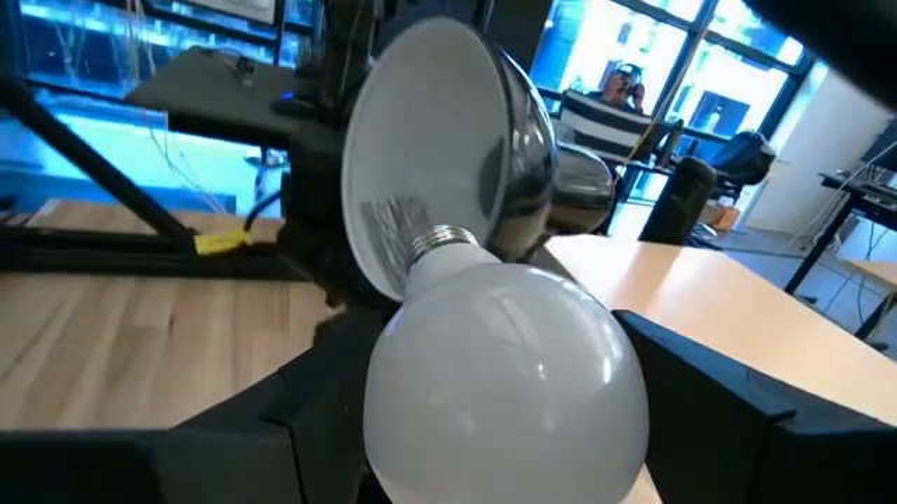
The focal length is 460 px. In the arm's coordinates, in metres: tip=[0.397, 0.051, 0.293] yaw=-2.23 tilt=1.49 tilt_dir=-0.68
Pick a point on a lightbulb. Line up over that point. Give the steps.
Lightbulb: pixel (498, 370)
Where the gripper would land: below the picture
Gap right in the picture ~ -0.008 m
Gap up in the picture ~ -0.033 m (as if seen from straight overhead; perspective puts the point's pixel above the landing spot)
Picture right, in the arm's axes = (cos(yaw), sin(yaw)) = (cos(-2.23), sin(-2.23)) = (-0.612, -0.790)
Picture up, in the arm's axes = (-sin(yaw), cos(yaw)) = (0.790, -0.612)
Move = gap right * picture right + gap up * picture up = -0.008 * (-0.612, -0.790) + (-0.033) * (0.790, -0.612) = (-0.021, 0.027) m
Target = tip + move = (0.397, 0.051) + (-0.021, 0.027) = (0.376, 0.078) m
Length of the move = sqrt((-0.021)**2 + 0.027**2) = 0.034 m
Already lined up (within 0.02 m)? 0.034 >= 0.02, so no
